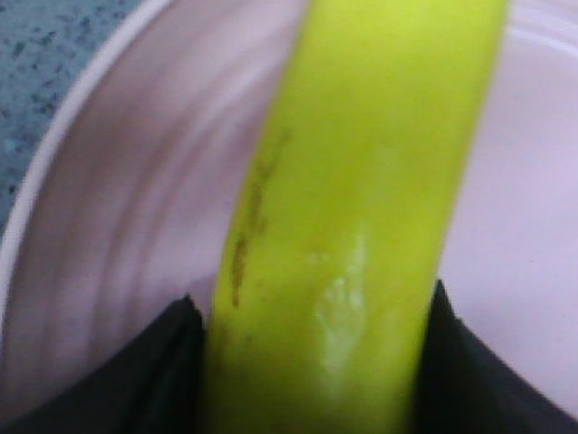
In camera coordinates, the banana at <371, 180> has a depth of 11 centimeters.
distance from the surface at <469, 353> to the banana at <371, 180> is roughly 3 centimeters
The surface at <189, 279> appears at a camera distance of 14 centimeters.
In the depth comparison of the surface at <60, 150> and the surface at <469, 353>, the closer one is the surface at <469, 353>.
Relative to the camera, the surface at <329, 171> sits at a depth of 11 centimeters.
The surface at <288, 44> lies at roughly 14 centimeters from the camera.
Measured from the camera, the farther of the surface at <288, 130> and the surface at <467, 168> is the surface at <467, 168>.
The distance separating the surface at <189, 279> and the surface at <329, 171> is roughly 5 centimeters.
